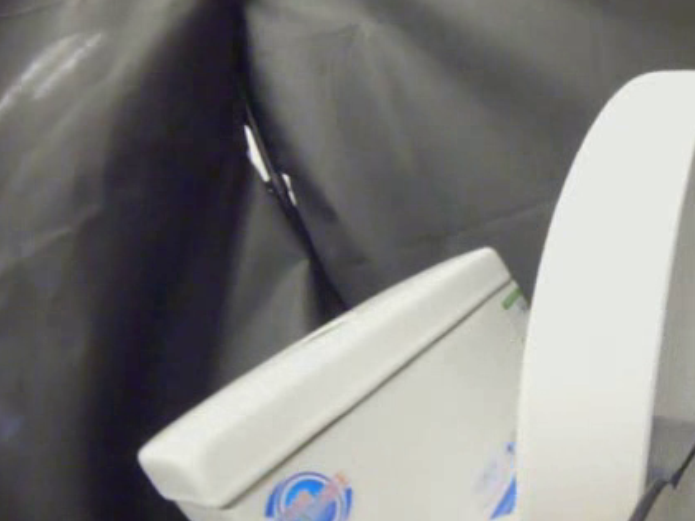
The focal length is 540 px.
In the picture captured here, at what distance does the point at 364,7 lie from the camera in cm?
68.9

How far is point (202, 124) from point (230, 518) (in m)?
0.552

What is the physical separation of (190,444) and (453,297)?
0.778 ft

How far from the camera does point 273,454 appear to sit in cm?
25.7

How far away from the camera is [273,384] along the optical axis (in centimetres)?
28.3

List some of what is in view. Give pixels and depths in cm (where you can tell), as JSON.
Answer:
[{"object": "white toilet lid", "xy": [624, 307]}, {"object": "tank", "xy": [352, 422], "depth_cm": 29.4}]

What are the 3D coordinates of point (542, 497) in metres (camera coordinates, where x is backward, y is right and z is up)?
(-0.112, 0.043, -0.065)

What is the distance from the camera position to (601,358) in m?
0.105

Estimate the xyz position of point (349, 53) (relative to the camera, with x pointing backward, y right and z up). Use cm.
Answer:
(-70.0, -3.0, 31.6)

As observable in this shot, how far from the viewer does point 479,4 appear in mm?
620

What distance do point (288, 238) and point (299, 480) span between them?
484 mm

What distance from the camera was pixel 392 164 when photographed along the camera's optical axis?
2.265 ft

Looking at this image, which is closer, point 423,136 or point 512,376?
point 512,376

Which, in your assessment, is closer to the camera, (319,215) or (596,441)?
(596,441)

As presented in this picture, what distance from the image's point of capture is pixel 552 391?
4.42 inches

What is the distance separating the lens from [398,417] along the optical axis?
0.317 meters

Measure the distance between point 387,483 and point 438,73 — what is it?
0.559 metres

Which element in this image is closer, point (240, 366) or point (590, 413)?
point (590, 413)
